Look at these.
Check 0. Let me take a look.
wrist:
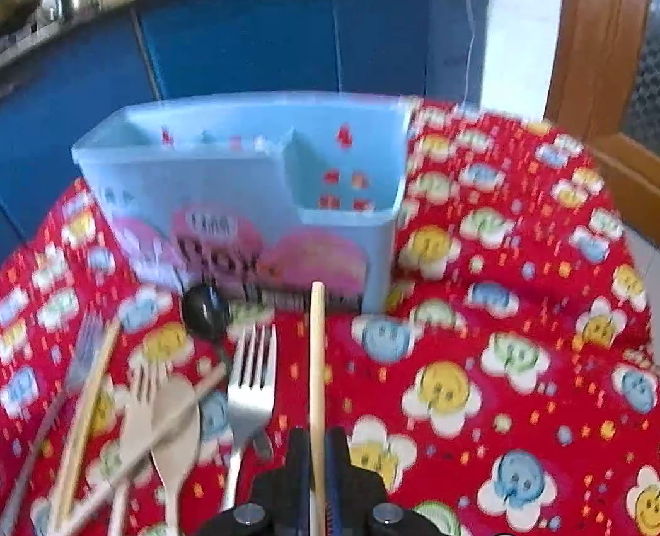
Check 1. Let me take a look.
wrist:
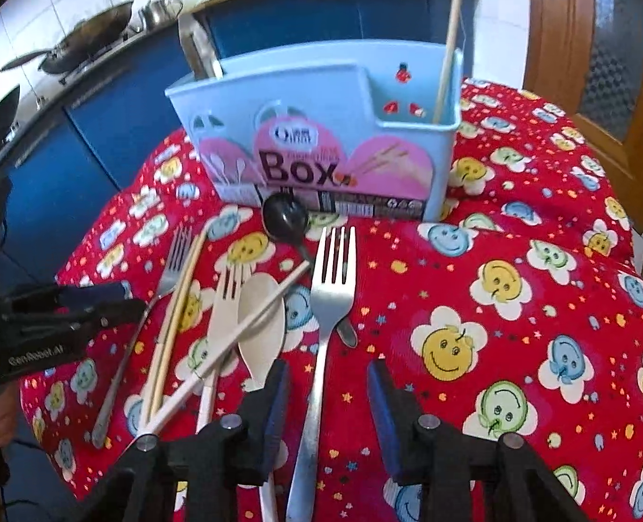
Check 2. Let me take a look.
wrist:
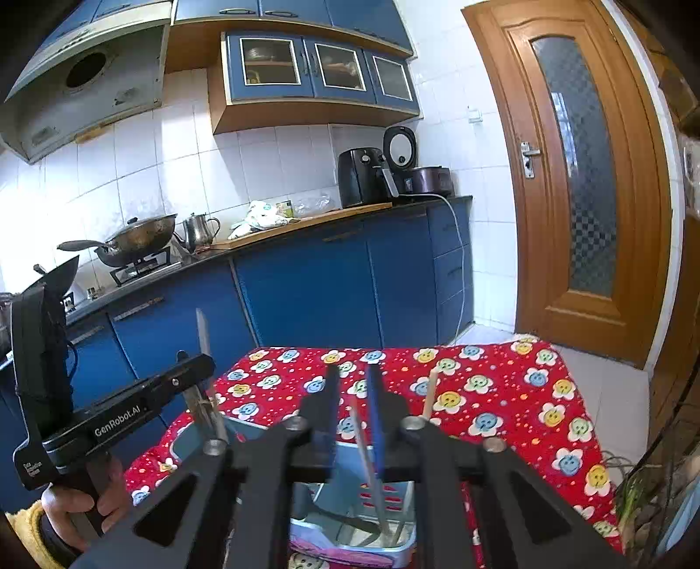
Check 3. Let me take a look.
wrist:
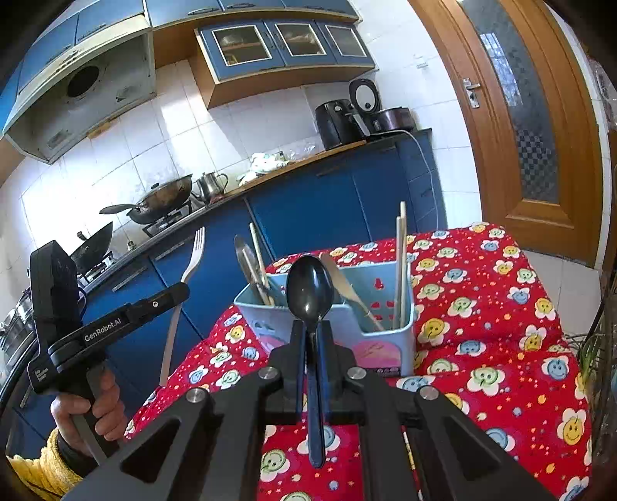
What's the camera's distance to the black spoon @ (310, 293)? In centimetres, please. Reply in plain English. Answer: Roughly 13.1 cm.
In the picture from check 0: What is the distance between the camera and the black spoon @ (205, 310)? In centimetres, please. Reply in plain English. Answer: About 21.8 cm from the camera.
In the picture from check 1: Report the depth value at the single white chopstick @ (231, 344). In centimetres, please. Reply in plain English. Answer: It's 14.4 cm away.
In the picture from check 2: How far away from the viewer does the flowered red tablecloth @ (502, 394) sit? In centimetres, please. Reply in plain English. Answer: About 28.7 cm from the camera.
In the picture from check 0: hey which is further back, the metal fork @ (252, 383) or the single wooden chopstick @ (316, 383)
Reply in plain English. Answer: The metal fork is deeper.
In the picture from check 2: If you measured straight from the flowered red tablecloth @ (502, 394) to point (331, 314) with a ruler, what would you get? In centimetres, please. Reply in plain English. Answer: I get 66.7 cm.
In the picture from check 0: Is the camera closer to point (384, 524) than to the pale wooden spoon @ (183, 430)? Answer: Yes
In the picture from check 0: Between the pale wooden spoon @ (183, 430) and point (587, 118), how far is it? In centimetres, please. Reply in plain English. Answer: Roughly 150.8 cm in a straight line.
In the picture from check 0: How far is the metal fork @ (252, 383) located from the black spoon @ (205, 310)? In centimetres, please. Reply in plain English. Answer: I'd say 5.5 cm.
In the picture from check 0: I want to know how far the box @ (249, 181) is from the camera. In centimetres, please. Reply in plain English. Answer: I'd estimate 17.2 cm.
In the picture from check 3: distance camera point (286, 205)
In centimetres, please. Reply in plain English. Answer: 84.1 cm or so.
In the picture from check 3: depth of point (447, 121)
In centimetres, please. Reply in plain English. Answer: Roughly 103.9 cm.
